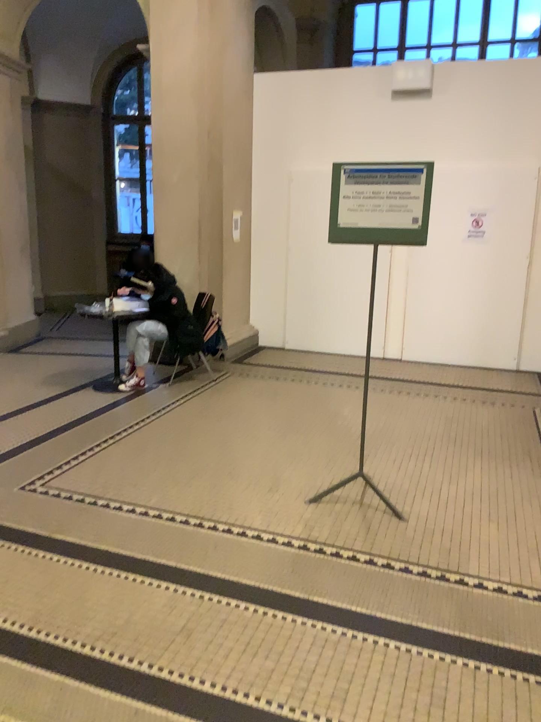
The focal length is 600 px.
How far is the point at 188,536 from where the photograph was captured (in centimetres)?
293

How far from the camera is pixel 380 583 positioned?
259 cm

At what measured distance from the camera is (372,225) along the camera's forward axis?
120 inches

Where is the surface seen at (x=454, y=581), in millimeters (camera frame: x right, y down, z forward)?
(811, 1002, 2633)

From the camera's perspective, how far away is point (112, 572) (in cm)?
260

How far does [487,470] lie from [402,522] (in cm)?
96

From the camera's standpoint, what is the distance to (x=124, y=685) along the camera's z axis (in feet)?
6.55

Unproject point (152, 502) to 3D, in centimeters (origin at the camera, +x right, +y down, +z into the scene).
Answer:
(-64, 81, 327)

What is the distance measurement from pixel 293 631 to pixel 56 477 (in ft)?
6.23

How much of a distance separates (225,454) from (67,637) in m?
1.89

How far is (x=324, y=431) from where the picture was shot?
4477 millimetres

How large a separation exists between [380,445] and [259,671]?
2.34 meters

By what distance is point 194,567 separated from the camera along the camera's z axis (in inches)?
105

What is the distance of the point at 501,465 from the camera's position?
12.7ft

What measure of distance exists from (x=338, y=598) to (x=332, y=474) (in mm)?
1270

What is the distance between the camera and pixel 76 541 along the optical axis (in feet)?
9.32

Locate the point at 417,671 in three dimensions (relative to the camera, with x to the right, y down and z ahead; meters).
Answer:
(0.51, 1.10, 2.07)

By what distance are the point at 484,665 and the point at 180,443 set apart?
2.53 m
